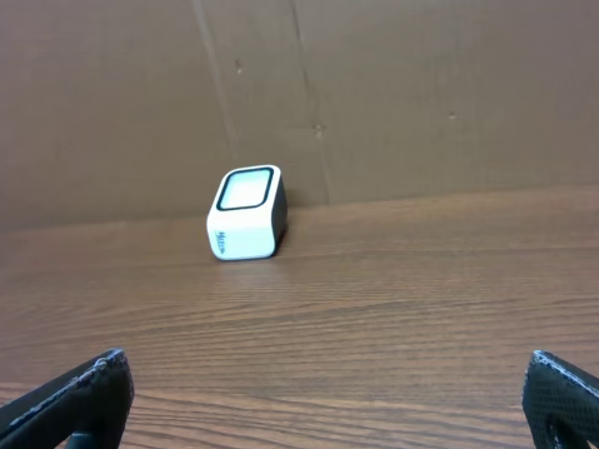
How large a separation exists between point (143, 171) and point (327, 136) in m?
0.349

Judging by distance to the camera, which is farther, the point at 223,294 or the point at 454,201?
the point at 454,201

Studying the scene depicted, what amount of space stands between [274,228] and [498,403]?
33.3cm

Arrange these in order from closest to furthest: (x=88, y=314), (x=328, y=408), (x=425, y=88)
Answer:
1. (x=328, y=408)
2. (x=88, y=314)
3. (x=425, y=88)

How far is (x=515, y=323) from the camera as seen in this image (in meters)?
0.339

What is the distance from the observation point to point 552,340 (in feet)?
1.029

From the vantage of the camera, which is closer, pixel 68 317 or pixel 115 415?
pixel 115 415

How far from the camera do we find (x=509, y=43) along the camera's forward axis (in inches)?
19.35

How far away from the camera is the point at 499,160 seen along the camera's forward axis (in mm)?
558

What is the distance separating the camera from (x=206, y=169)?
70.2cm

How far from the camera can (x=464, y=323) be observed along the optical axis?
352 mm

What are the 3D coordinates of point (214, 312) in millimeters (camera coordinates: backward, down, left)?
(-451, 96, 92)

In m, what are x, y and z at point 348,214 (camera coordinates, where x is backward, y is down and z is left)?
(-0.606, -0.015, -0.074)

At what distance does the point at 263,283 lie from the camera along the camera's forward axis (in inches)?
19.04

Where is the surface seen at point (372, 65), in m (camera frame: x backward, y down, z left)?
(-0.552, -0.219, -0.101)

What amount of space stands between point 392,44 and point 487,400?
1.461ft

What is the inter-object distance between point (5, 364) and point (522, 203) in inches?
25.18

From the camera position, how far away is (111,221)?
796 millimetres

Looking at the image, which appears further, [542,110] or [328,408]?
[542,110]

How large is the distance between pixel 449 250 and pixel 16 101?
785 mm

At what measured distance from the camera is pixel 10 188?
86.7 cm

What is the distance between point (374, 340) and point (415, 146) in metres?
0.330

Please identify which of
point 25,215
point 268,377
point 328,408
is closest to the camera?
point 328,408
